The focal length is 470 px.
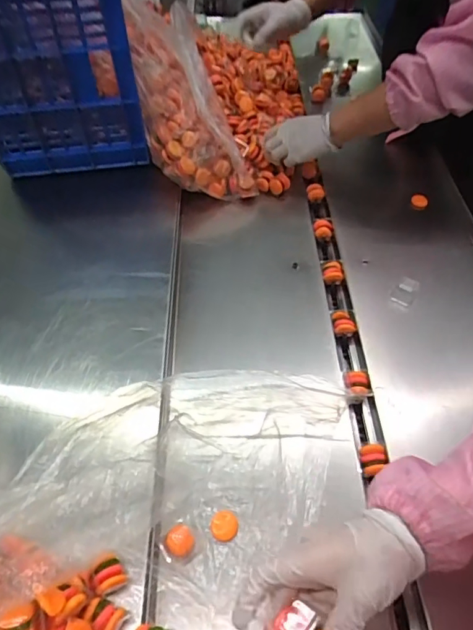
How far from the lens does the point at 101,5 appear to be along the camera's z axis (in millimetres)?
667

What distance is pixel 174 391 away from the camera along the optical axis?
1.867ft

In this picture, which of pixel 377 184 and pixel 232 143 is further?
pixel 377 184

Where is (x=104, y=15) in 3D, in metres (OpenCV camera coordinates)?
(-0.191, -0.436, 0.678)

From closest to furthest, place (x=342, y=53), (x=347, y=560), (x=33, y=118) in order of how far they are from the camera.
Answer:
(x=347, y=560), (x=33, y=118), (x=342, y=53)

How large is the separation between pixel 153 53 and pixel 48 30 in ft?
0.712

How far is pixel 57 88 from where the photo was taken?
0.748 m

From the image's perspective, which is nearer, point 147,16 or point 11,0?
point 11,0

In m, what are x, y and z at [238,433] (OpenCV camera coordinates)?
(0.002, 0.145, 0.570)

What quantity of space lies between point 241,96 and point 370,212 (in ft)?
1.144

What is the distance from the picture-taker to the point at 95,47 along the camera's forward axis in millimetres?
710

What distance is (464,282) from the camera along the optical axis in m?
0.809

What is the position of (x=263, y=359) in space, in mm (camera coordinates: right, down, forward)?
(39, 65, 674)

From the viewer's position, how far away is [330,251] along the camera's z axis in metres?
0.807

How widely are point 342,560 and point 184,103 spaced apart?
758 millimetres

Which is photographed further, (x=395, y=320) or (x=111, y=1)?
(x=395, y=320)

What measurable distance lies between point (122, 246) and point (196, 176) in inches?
7.16

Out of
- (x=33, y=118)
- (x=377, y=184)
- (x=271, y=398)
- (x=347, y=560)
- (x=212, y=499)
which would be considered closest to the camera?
(x=347, y=560)

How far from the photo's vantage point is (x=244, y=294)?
0.705 metres

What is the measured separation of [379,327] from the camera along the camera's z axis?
86.1cm

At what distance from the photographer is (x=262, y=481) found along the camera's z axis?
1.756 ft

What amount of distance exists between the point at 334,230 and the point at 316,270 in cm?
10.9

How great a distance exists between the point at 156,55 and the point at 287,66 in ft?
1.492
